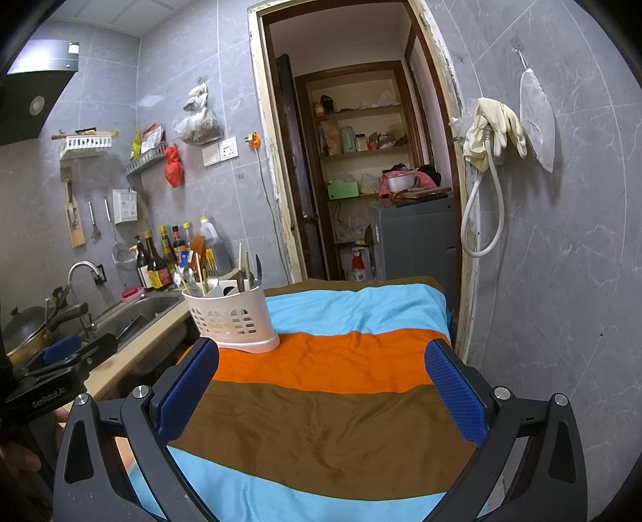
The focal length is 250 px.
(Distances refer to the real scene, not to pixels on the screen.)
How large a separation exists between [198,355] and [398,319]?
17.41 inches

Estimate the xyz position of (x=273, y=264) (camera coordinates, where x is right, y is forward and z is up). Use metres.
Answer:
(-0.188, 1.014, 0.017)

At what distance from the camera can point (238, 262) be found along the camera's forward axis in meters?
1.04

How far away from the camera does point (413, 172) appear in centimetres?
141.7

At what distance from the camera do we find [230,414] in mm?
296

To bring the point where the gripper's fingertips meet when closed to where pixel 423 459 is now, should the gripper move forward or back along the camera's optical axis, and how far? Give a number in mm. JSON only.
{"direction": "forward", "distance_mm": 58}

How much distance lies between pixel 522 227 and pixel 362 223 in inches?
61.01

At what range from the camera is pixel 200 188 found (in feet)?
3.15

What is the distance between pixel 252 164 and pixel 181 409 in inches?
37.83

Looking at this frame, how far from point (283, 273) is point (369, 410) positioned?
2.594 feet

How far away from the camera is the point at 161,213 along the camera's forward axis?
3.420 feet

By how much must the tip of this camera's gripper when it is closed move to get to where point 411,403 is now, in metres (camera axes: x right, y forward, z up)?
(0.121, 0.142, -0.140)

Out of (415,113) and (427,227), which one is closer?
(427,227)

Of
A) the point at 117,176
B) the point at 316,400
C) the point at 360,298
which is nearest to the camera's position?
the point at 316,400

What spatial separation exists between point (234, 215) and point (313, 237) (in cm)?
74.6

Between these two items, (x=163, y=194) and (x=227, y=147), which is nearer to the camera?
(x=227, y=147)

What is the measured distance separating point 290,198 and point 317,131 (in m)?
1.36

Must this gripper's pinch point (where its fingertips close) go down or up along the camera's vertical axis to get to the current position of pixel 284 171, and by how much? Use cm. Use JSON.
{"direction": "up", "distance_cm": 41.7}

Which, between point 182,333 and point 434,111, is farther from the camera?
point 434,111

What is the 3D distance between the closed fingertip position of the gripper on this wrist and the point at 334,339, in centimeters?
34.2

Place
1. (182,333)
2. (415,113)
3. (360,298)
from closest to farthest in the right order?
1. (360,298)
2. (182,333)
3. (415,113)

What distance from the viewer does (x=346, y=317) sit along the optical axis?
1.678ft

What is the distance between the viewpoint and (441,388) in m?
0.09

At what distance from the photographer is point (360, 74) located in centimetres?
165.5

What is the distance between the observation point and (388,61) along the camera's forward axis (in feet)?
4.99

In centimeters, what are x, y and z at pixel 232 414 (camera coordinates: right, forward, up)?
(-12.4, 29.5, -21.2)

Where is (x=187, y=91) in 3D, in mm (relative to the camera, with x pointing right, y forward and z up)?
(-608, 803, 817)
